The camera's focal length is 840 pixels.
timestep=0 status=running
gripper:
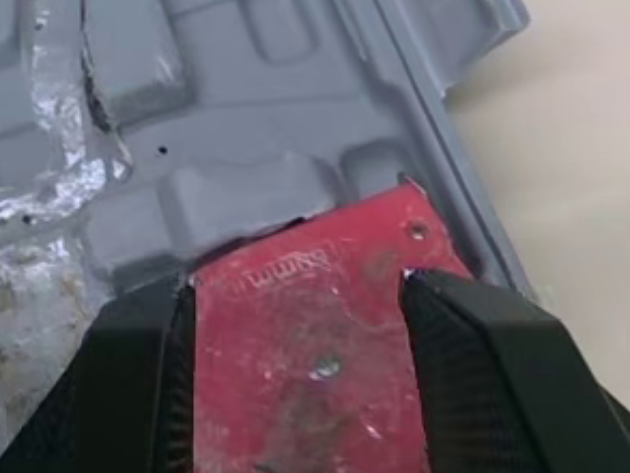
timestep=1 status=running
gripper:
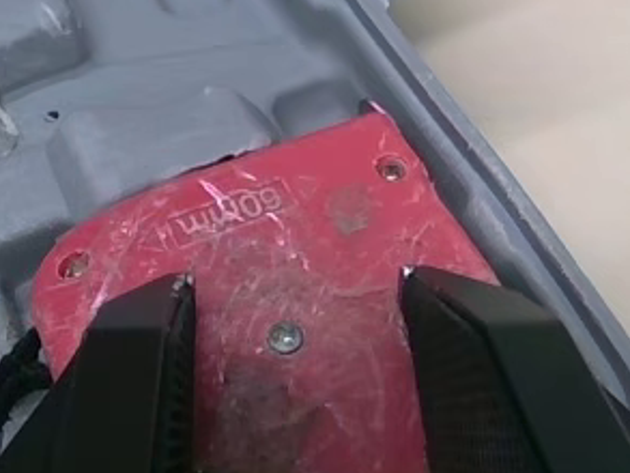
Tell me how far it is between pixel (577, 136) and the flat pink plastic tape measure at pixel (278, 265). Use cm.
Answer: ~6.4 cm
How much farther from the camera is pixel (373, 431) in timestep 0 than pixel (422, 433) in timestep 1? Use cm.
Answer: 4.2 cm
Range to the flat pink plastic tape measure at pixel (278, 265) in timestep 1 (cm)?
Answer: ~11.3 cm
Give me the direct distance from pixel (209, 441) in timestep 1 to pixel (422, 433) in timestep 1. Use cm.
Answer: ~2.5 cm
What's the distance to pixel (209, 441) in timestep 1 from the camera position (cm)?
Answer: ~9.9 cm
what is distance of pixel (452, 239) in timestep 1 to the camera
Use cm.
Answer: ~11.6 cm
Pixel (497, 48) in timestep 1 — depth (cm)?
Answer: ~15.8 cm
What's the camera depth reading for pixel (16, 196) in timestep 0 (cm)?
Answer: ~17.0 cm
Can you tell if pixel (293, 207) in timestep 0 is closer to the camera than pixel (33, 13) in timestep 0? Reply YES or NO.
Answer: YES
